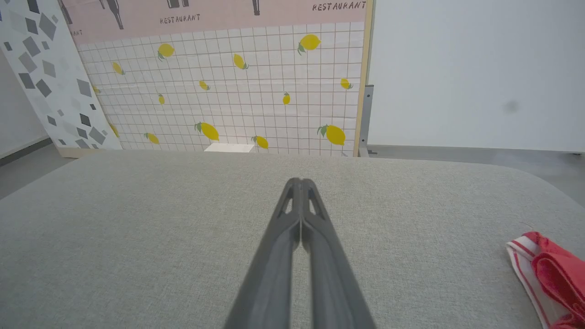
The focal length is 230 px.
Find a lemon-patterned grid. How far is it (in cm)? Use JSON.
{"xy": [257, 82], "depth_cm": 92.4}
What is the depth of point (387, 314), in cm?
20.6
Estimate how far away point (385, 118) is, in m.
1.079
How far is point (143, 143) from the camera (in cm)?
121.1
